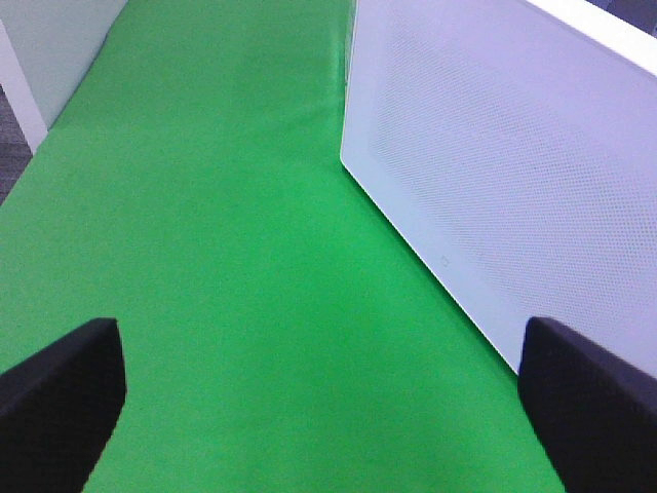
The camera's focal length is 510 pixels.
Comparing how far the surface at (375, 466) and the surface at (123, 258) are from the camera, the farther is the surface at (123, 258).
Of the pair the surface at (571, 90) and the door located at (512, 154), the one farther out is the door located at (512, 154).
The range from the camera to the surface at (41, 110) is 56.8 cm.
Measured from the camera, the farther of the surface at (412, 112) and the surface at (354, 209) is the surface at (354, 209).
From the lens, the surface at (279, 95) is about 58.2 cm away.
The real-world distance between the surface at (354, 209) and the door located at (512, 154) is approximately 19.5 cm.
